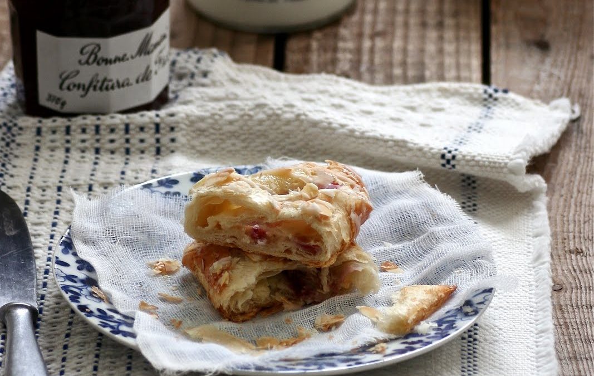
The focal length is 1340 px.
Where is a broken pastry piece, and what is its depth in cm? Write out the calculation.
Pixel: (274, 279)
Opposite edges: (183, 265), (378, 281)
Span in the image = sqrt((378 - 183)^2 + (281 - 265)^2) = 196 px
Real span ≈ 8.1 cm
Distance from the camera = focal length * real span / span in the image = 1340 * 8.1 / 196 = 55.4 cm
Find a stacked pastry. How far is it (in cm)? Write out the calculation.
Pixel: (278, 238)
Opposite edges: (186, 248), (364, 221)
Span in the image = sqrt((364 - 186)^2 + (248 - 221)^2) = 180 px
Real span ≈ 7.4 cm
Distance from the camera = focal length * real span / span in the image = 1340 * 7.4 / 180 = 55.1 cm
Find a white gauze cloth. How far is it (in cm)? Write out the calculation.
Pixel: (383, 234)
Opposite edges: (98, 282), (490, 255)
Span in the image = sqrt((490 - 98)^2 + (282 - 255)^2) = 393 px
Real span ≈ 16.9 cm
Distance from the camera = focal length * real span / span in the image = 1340 * 16.9 / 393 = 57.6 cm
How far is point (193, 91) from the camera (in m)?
0.740
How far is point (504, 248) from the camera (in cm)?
62.2
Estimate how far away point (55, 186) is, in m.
0.661
